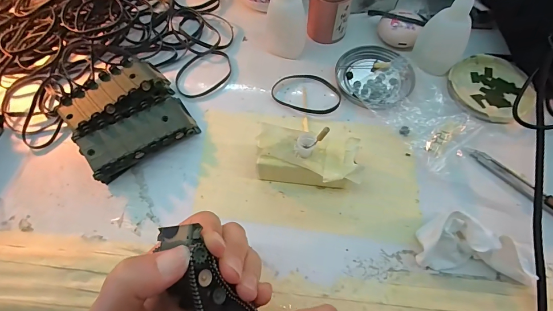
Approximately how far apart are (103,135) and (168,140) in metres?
0.053

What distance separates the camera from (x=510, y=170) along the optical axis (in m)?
0.285

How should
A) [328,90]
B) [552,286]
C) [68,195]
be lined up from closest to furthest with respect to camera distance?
[552,286] → [68,195] → [328,90]

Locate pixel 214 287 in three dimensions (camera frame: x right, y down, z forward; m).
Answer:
(-0.031, 0.066, 0.160)

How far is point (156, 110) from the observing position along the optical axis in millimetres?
291

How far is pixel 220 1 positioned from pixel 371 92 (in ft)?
0.736

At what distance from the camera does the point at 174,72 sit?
0.340 meters

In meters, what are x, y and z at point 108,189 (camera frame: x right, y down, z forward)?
(-0.149, 0.030, 0.281)

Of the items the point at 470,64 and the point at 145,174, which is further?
the point at 470,64

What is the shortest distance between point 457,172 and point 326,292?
0.512 feet

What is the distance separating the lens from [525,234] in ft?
0.801

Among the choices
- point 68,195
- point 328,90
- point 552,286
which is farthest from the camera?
point 328,90

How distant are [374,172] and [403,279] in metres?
0.090

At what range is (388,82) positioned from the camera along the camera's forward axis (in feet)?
1.071

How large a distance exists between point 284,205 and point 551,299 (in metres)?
0.205

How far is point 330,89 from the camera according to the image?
33.2 centimetres

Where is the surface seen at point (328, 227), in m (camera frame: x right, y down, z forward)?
(0.043, 0.060, 0.264)

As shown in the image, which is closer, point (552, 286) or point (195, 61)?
point (552, 286)

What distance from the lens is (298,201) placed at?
274 mm

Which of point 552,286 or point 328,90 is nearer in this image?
point 552,286

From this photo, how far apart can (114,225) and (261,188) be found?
5.00 inches

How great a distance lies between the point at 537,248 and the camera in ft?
0.773

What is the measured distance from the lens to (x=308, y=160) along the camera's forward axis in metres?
0.256
